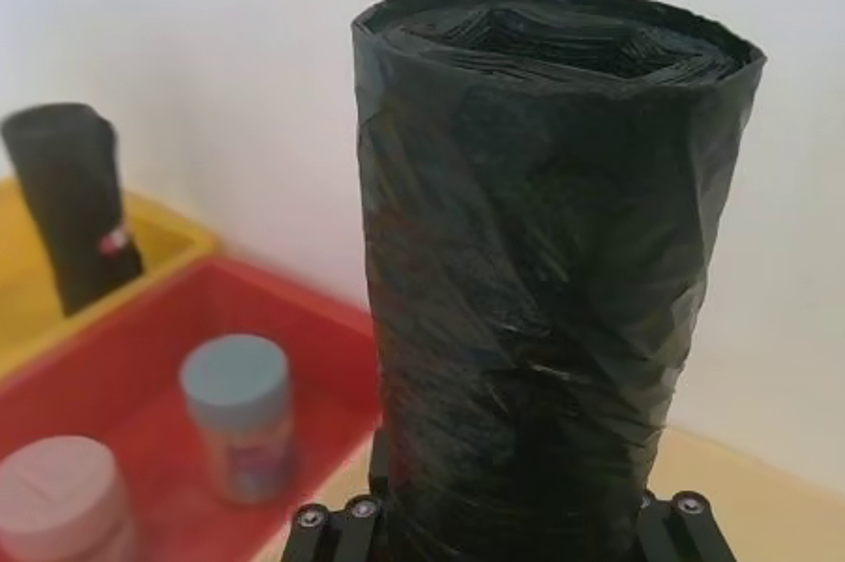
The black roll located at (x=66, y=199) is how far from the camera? about 38.4 cm
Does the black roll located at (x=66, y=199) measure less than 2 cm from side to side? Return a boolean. false
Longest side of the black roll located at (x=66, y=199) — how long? about 10.5 cm
